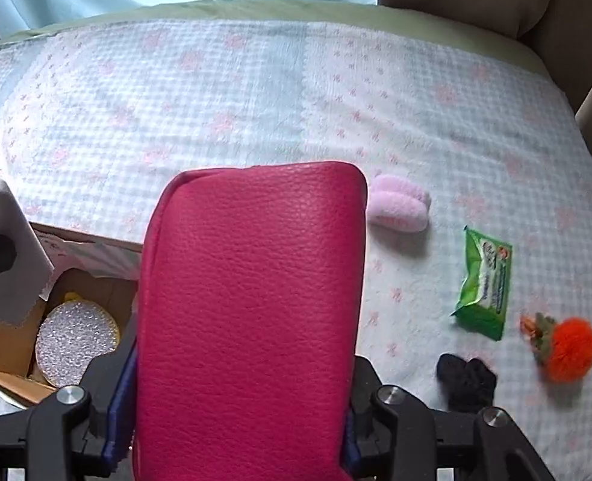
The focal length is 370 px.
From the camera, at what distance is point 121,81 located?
0.55 meters

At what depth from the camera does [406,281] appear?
0.41 meters

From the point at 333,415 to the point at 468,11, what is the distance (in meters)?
0.85

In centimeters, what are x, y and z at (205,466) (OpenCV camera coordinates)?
(-1.9, 5.3, 7.3)

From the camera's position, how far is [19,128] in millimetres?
509

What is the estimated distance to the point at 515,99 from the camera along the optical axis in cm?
53.4

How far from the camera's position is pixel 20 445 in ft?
0.17

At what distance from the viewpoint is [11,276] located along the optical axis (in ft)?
0.48

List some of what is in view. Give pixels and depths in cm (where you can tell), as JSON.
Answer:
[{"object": "pink zip pouch", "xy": [251, 331], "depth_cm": 8.2}, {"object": "green wipes packet", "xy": [486, 282], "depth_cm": 37.0}, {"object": "orange pompom", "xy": [570, 349]}]

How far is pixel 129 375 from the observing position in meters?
0.08

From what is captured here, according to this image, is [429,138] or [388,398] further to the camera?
[429,138]

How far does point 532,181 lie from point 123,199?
581 mm

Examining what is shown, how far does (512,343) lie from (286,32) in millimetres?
594

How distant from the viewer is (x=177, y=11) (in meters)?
0.64

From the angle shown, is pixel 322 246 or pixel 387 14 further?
pixel 387 14

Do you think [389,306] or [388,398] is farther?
[389,306]

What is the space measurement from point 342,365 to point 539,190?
52.5cm

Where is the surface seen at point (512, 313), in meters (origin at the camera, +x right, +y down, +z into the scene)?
(0.264, 0.087, 0.384)
